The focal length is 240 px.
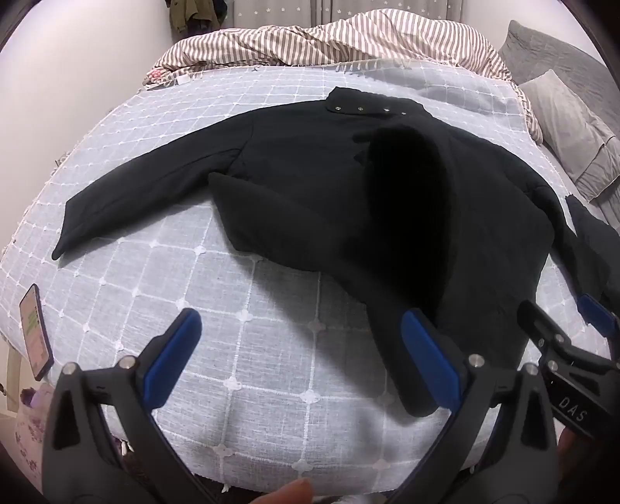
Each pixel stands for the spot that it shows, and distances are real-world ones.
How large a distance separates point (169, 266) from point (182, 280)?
0.031 metres

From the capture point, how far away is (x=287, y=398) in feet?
0.627

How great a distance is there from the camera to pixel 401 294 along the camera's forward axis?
156 millimetres

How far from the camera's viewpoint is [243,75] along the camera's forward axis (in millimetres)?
734

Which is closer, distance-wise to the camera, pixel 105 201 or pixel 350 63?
pixel 105 201

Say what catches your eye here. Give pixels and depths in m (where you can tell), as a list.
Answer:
- light blue checked bedspread [240, 294]: 0.252 m
- phone [37, 333]
- large black padded jacket [407, 202]

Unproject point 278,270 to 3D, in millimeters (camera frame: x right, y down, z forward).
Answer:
(-26, 26, 270)

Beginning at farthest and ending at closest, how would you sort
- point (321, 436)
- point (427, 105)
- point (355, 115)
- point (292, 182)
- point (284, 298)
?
point (427, 105) → point (355, 115) → point (292, 182) → point (284, 298) → point (321, 436)

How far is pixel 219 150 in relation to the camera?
1.183 feet

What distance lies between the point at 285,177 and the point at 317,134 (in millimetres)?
142

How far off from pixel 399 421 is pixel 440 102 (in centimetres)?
92.0

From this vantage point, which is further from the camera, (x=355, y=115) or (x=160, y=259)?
(x=355, y=115)

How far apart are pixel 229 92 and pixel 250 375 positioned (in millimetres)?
778

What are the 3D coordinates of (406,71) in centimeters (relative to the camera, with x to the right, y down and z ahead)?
(35.8, -60.5, 59.3)

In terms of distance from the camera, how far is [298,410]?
184 mm

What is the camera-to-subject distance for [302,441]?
166 mm

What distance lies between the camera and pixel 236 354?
8.44 inches

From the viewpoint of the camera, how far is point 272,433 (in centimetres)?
17.0
